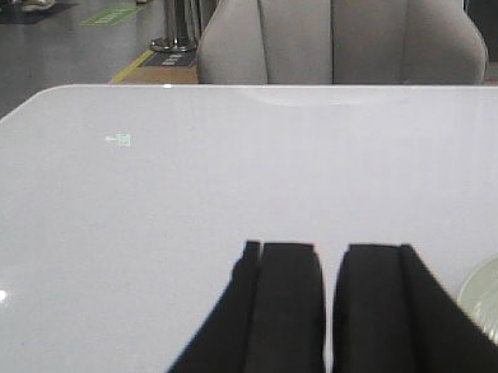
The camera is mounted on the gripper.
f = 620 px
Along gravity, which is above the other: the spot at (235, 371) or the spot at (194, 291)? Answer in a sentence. The spot at (235, 371) is higher.
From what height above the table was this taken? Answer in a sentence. The camera is at 26.1cm.
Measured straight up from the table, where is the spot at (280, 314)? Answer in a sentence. It's 20.4cm up.
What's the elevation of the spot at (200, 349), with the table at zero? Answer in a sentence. It's 20.5cm up.
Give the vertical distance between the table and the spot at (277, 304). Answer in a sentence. Its height is 20.4cm.
